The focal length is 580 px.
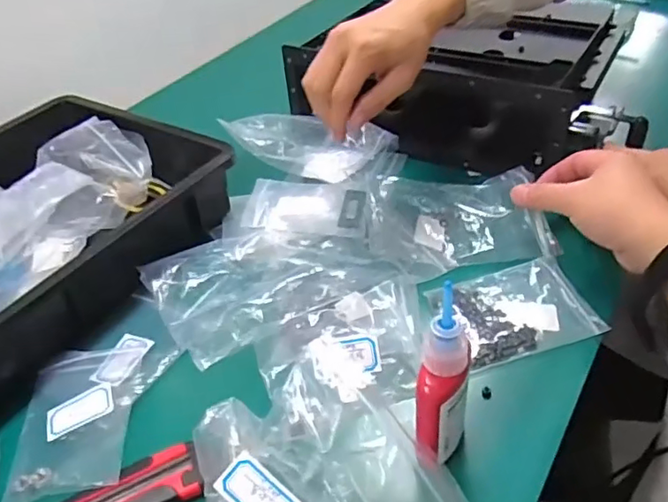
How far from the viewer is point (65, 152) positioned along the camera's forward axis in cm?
59.0

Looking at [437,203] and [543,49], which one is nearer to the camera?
[437,203]

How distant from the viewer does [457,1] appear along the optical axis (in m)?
0.523

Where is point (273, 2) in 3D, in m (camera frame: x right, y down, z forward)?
(-0.128, -0.526, 1.226)

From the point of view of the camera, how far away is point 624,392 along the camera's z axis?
952 mm

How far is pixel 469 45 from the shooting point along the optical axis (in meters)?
0.713

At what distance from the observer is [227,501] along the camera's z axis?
351 millimetres

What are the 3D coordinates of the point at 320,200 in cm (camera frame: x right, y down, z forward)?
(-1.4, -5.3, 60.4)

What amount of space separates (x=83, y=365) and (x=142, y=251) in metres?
0.122

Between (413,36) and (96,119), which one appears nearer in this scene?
(413,36)

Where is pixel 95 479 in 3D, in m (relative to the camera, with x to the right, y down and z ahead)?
(-0.167, 0.160, 0.406)

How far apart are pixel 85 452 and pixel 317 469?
17.4 cm

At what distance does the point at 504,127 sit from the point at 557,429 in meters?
0.371

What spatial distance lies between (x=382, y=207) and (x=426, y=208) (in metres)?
0.045

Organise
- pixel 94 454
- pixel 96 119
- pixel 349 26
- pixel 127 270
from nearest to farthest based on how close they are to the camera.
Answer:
pixel 94 454, pixel 349 26, pixel 127 270, pixel 96 119

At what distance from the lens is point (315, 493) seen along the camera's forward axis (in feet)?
1.221

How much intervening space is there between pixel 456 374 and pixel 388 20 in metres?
0.295

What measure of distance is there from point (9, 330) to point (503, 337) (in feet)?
1.320

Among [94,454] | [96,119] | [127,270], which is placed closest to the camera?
[94,454]

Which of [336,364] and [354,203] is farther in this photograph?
[354,203]

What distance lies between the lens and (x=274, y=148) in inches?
26.19

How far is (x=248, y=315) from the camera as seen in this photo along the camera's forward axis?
452 mm

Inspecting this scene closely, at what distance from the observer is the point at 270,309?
0.459 m
